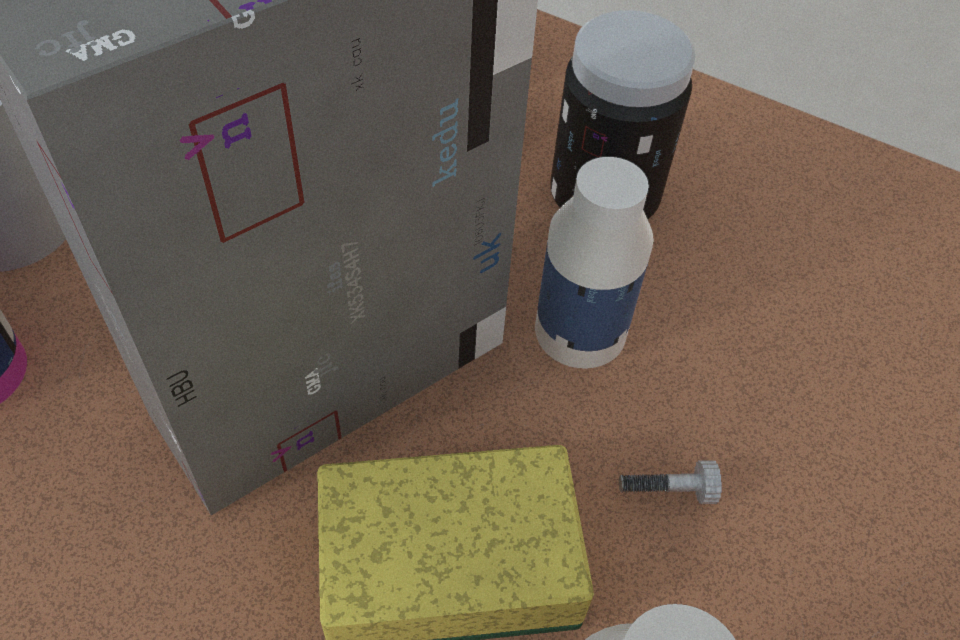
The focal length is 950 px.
What's the 3D distance the sponge near (x=451, y=547) to the bottle near (x=594, y=265)? Answer in centimetres. Round it. 13cm
What's the 3D distance the jar near (x=623, y=99) to the bolt near (x=695, y=482)? Answer in centimetres. Round it. 18cm
What's the 3D distance point (x=178, y=322) to point (x=510, y=585)? Answer in centimetres. Round it. 16cm
What's the 3D distance point (x=867, y=14) to point (x=410, y=636)? Answer in centimetres. Round it. 209cm
What's the 3D distance point (x=702, y=104) to point (x=661, y=475)? Answer in centimetres. Round it. 27cm
What distance separates point (x=863, y=494) from the camera? Answer in centimetres. Round it. 44cm
how far away is the bottle near (x=594, y=265) from the camera in this shot
Answer in centimetres. Round it. 41cm
How far away from the viewer does the bolt near (x=695, y=482) sit? Answer in centimetres. Round it. 42cm
